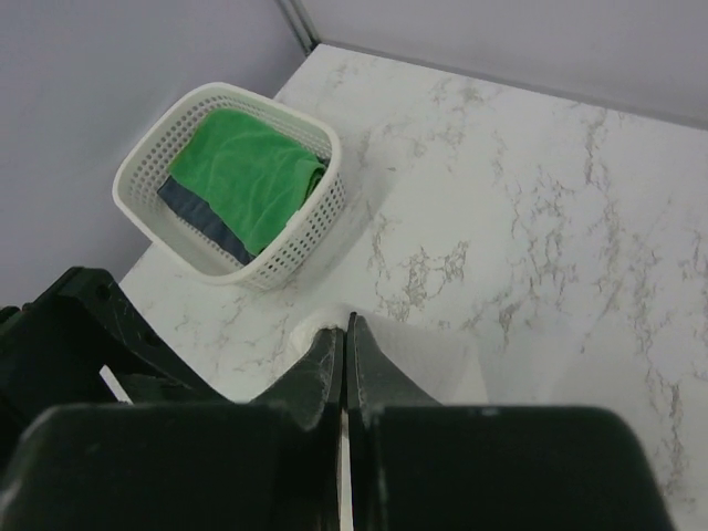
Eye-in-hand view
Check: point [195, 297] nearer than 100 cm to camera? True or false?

true

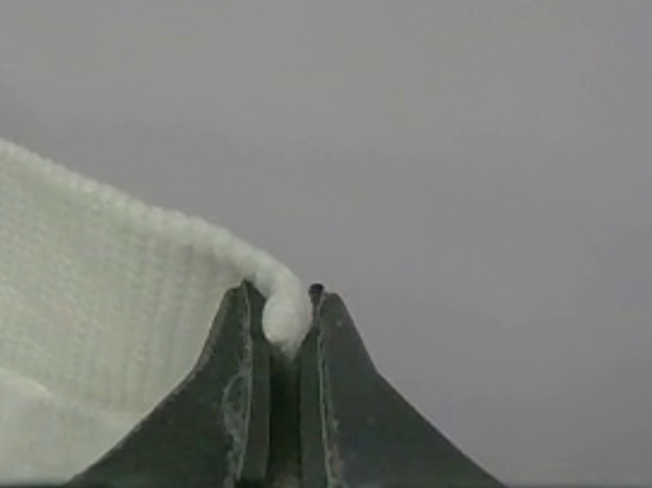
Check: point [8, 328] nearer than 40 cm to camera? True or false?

true

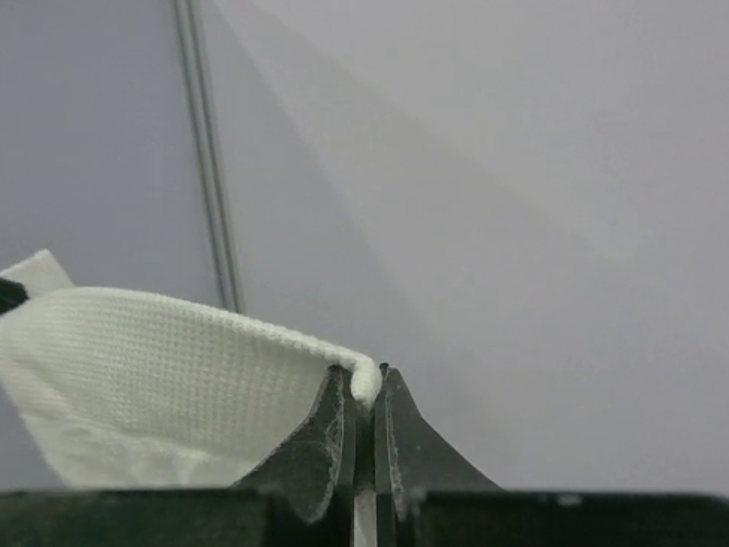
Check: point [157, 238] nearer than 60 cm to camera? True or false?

false

